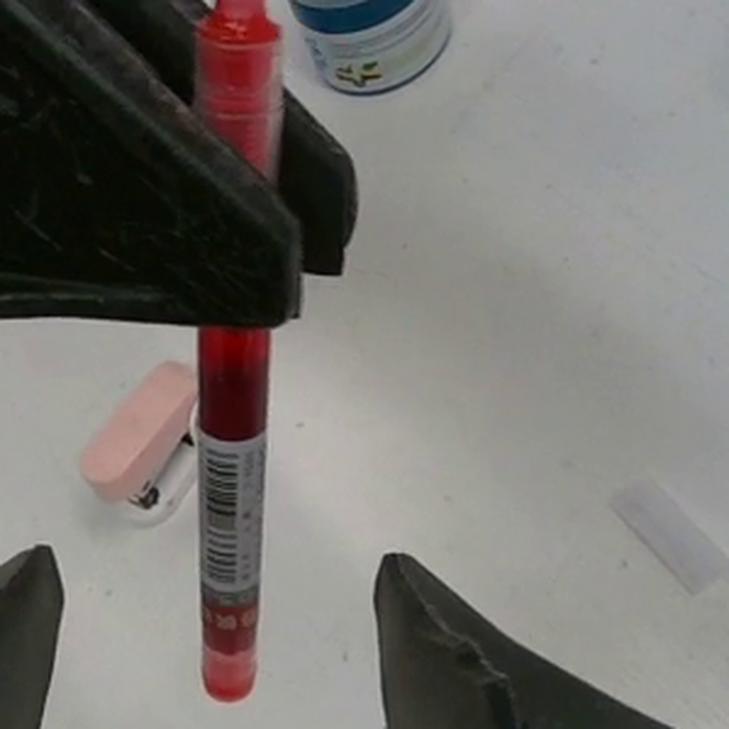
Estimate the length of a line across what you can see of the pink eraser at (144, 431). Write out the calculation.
Real span ≈ 2.6 cm
Edge pixels: (117, 408), (170, 452)
Apparent span = √((170 − 117)² + (452 − 408)²) = 69 px
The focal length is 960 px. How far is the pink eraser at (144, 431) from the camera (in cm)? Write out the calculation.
Distance = focal length × real span ÷ apparent span = 960 × 2.6 ÷ 69 = 36.2 cm
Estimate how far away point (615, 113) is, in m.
0.382
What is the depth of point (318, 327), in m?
0.397
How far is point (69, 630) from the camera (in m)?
0.387
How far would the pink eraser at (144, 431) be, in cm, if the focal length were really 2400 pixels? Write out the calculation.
Distance = focal length × real span ÷ apparent span = 2400 × 2.6 ÷ 69 = 90.4 cm
